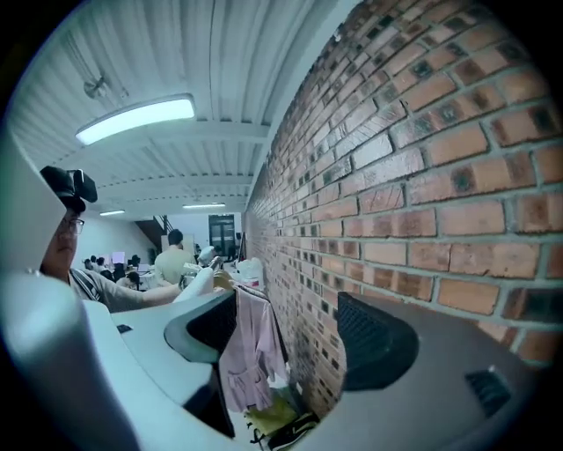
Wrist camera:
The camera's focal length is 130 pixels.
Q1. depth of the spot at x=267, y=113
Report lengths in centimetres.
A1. 111.3 centimetres

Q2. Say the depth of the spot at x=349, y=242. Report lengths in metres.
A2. 0.361 metres

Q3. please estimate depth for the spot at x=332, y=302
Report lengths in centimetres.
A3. 42.7 centimetres

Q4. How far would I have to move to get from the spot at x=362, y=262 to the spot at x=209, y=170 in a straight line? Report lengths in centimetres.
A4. 265.8 centimetres

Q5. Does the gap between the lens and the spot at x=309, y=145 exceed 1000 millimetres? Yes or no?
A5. no

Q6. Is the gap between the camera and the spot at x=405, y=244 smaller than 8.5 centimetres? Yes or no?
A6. no

